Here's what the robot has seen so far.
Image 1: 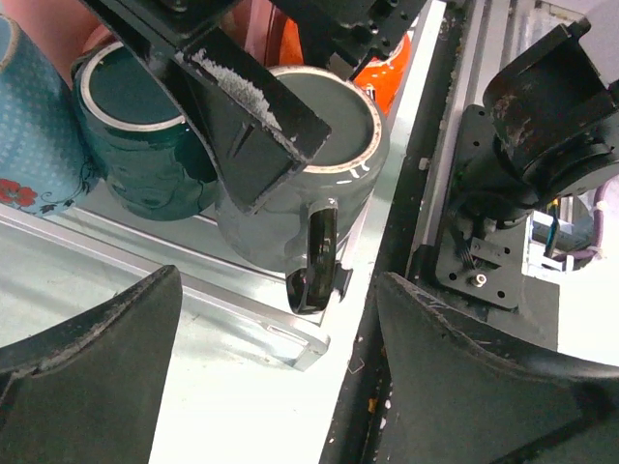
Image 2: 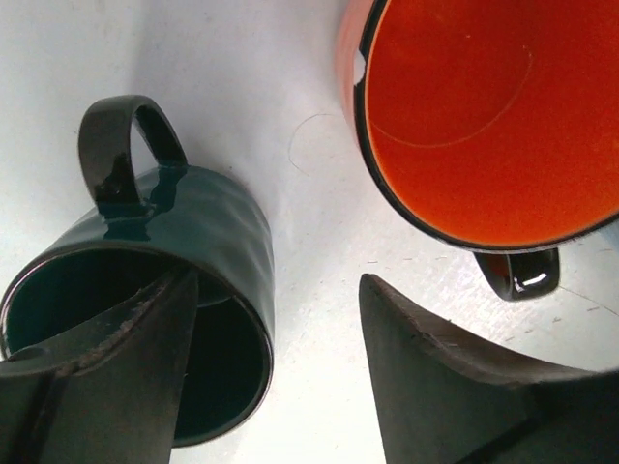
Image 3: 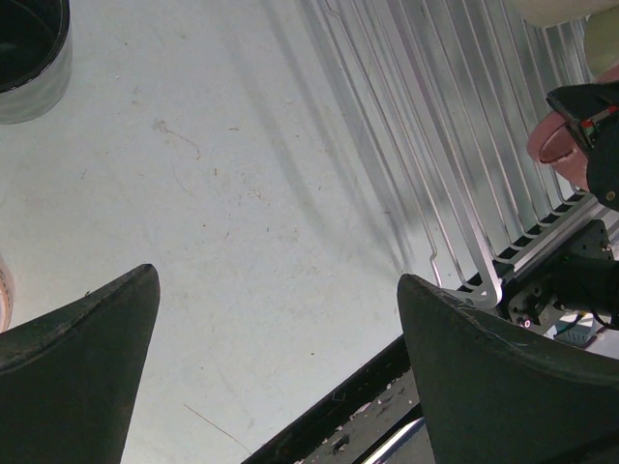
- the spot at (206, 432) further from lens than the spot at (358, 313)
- no
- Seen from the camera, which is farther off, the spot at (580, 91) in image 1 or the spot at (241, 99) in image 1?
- the spot at (580, 91) in image 1
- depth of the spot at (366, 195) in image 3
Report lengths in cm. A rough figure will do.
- about 39 cm
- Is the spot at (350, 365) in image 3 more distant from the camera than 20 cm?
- yes
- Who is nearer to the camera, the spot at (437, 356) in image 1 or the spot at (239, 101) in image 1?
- the spot at (437, 356) in image 1
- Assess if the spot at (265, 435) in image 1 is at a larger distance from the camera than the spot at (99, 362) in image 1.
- yes
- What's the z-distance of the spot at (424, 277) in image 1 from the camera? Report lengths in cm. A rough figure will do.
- about 34 cm
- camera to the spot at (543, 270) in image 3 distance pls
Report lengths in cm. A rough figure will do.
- about 49 cm
